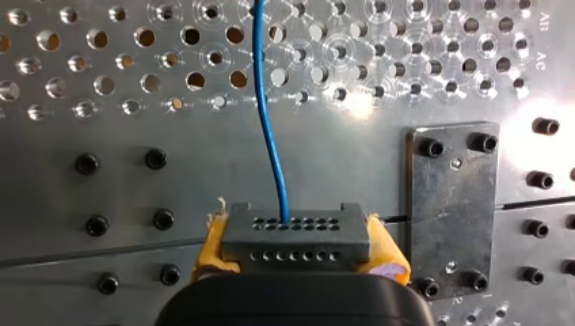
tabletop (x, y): [122, 194]
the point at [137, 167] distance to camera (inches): 7.7
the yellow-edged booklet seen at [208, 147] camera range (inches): yellow-edged booklet not visible
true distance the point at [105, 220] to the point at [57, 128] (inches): 1.9
